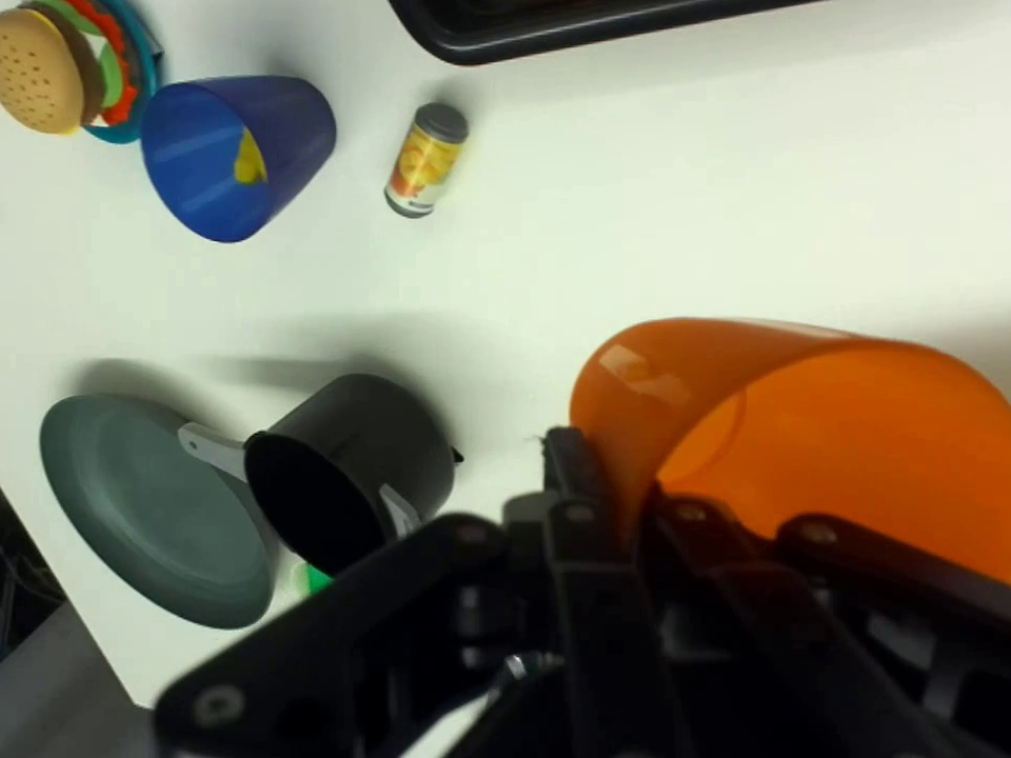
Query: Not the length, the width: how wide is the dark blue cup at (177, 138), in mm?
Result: It's about 92 mm across.
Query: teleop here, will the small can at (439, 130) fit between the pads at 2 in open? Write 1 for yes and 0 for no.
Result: 1
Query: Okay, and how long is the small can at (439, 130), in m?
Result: Estimated 0.057 m.
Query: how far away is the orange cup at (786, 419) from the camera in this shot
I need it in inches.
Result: 7.6 in, roughly.
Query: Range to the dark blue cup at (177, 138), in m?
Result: I'd estimate 0.393 m.
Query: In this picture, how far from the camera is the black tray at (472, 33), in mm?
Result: Close to 328 mm.
